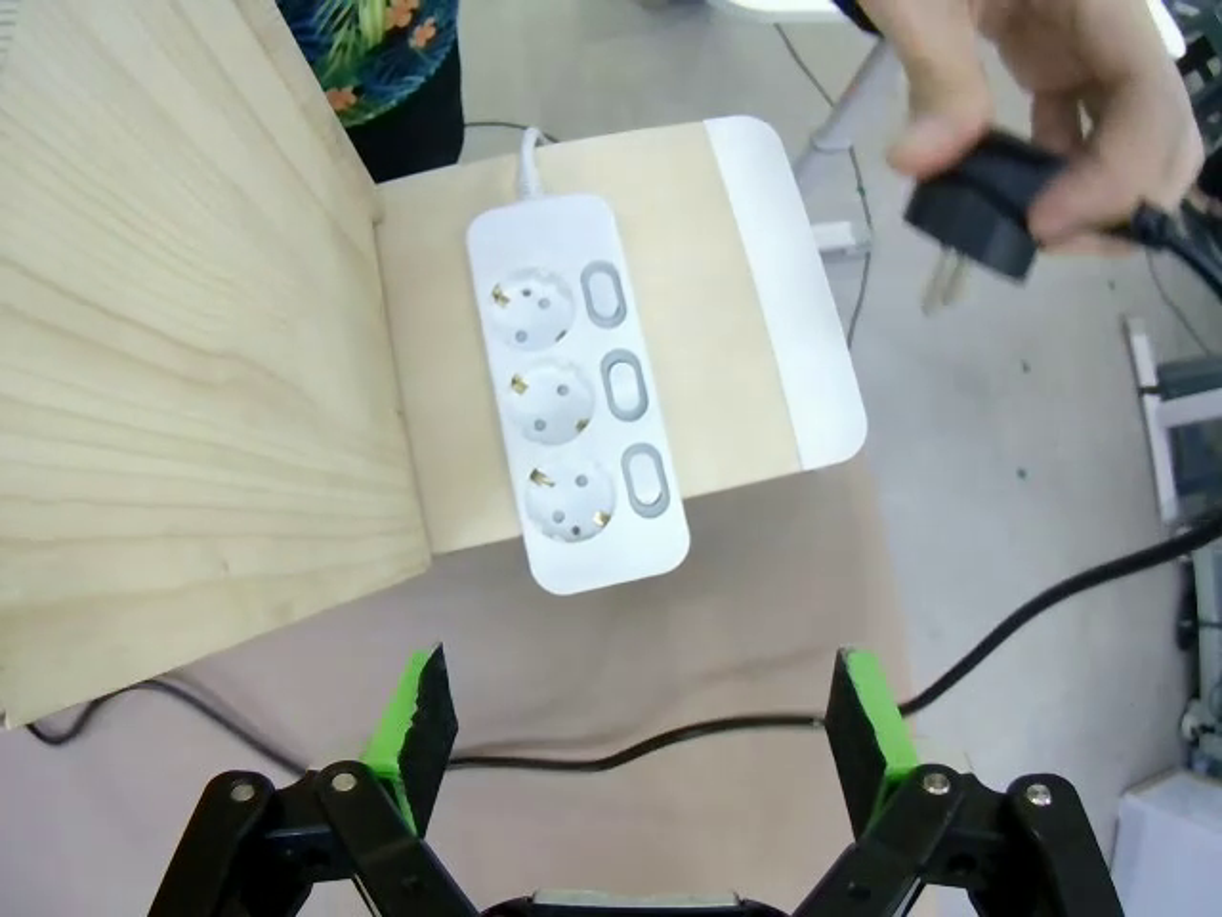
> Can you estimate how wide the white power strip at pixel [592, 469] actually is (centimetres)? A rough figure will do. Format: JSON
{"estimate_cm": 7}
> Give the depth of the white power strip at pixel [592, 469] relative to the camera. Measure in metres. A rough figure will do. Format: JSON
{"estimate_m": 0.29}
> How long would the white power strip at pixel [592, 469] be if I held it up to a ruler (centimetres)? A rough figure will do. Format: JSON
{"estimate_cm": 18}
